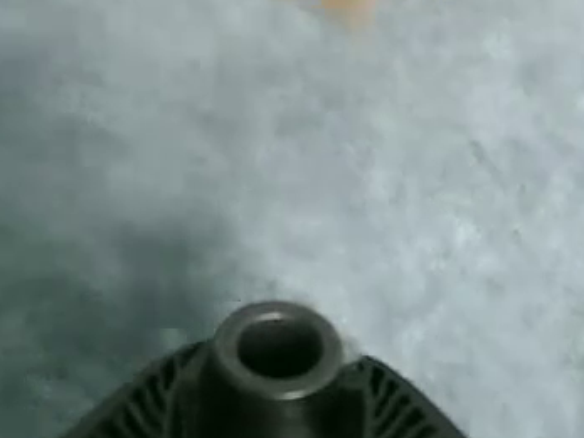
In this image, the depth of point x=440, y=260 is roughly 179 millimetres.
Relative to the camera, point x=214, y=229 sits at a depth of 185 millimetres.
Measured in 3D, the distance from point x=214, y=229 to point x=329, y=246 is 28 millimetres.
The range from the camera to point x=431, y=229 is 181 millimetres.
